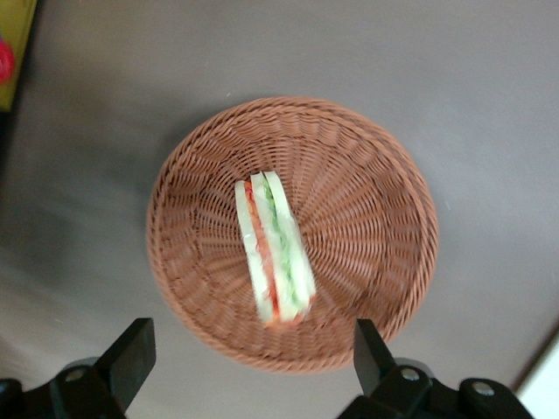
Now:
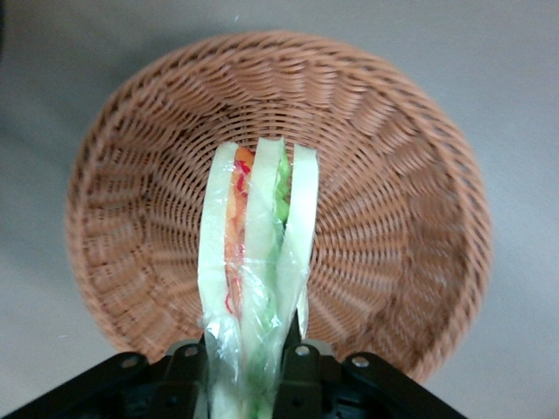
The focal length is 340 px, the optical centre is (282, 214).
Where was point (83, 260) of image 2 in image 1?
[164, 277]
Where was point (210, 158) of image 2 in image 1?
[232, 189]
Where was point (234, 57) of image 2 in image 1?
[233, 122]
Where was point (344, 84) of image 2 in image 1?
[305, 119]
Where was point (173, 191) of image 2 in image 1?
[212, 217]
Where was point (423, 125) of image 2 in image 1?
[361, 132]
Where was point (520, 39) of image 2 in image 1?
[414, 60]
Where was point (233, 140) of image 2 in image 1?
[244, 173]
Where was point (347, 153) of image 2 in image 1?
[323, 161]
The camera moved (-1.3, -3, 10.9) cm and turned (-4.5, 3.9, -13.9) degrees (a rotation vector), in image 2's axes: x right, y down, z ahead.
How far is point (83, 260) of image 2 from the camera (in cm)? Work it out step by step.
Same point in image 1: (164, 277)
Lens distortion: small
Corrected for the turn = (164, 277) rotated by (4.5, -3.9, 13.9) degrees = (130, 218)
Parallax in x = 130 - 83 = 47 px
Pixels from centre = 130 - 282 = -152 px
Depth = (focal length * move right - pixels from centre * move ahead) / parallax = (340 * (-1.3) - (-152) * 10.9) / 47 = (-442 - (-1656.8)) / 47 = 1214.8 / 47 = 25.8 cm
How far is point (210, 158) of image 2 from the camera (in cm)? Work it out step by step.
Same point in image 1: (232, 189)
Lens distortion: small
Corrected for the turn = (232, 189) rotated by (4.5, -3.9, 13.9) degrees = (219, 147)
Parallax in y = 147 - 158 = -11 px
Pixels from centre = 147 - 214 = -67 px
Depth = (focal length * move down - pixels from centre * move ahead) / parallax = (340 * (-3) - (-67) * 10.9) / (-11) = (-1020 - (-730.3)) / (-11) = -289.7 / (-11) = 26.3 cm
